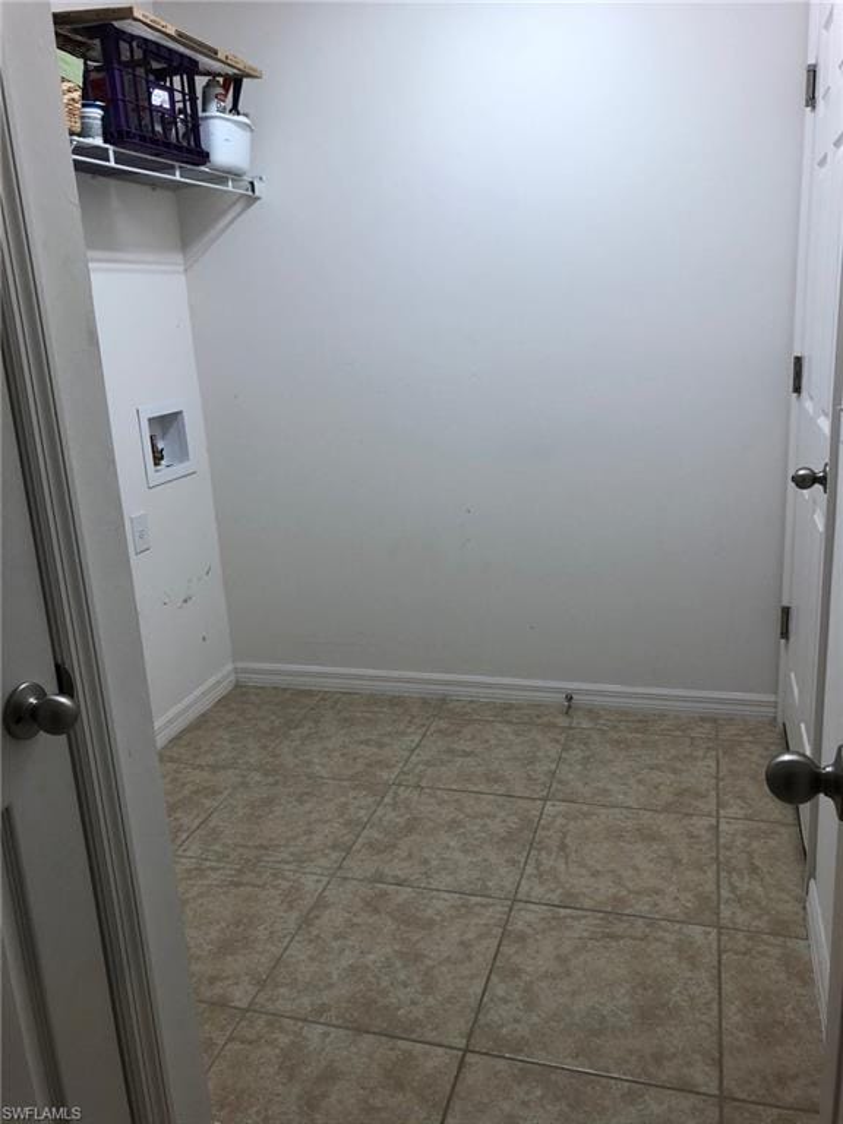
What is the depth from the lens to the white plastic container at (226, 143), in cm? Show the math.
Opposite edges: (227, 112), (227, 173)
Real size across the view ≈ 18.3 cm
Apparent size = 173 - 112 = 61 px
Focal length ≈ 910 px
Distance from the camera = focal length · real size / apparent size = 910 · 18.3 / 61 = 273.0 cm
